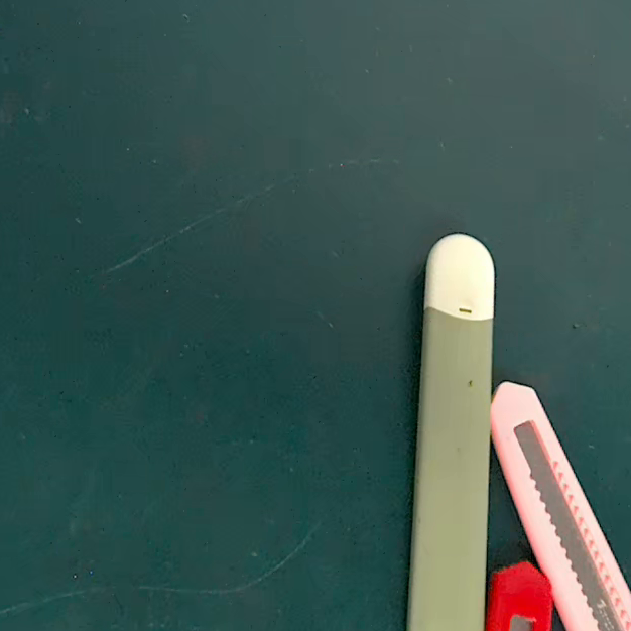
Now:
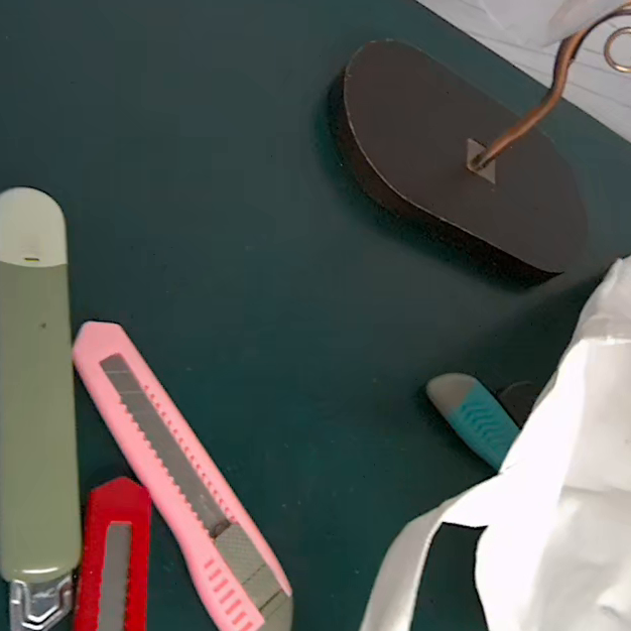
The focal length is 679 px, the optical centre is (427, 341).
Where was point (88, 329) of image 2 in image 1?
[504, 390]
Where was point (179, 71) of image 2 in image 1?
[602, 116]
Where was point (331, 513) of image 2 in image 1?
out of view
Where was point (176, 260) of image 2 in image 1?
[587, 322]
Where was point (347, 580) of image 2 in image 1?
out of view
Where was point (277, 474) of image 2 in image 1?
out of view
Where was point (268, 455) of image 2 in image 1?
out of view
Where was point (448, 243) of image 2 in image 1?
out of view
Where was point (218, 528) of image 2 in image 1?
out of view
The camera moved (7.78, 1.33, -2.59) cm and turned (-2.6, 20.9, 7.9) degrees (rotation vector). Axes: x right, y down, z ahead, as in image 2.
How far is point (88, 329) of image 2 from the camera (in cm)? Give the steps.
In image 1: (504, 390)
Lens distortion: small
With the camera's turn undone = (504, 390) rotated by (2.6, -20.9, -7.9) degrees = (257, 366)
Parallax in x = 257 - 88 = 169 px
Pixels from centre = 257 - 427 = -170 px
Depth = (focal length × move right - pixels from centre × move ahead) / parallax = (679 × 7.78 - (-170) × (-2.59)) / 169 = (5282.62 - 440.3) / 169 = 4842.32 / 169 = 28.7 cm
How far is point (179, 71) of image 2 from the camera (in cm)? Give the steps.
In image 1: (602, 116)
Lens distortion: small, but non-square pixels can throw off triangulation
Estimated depth ≈ 35.9 cm
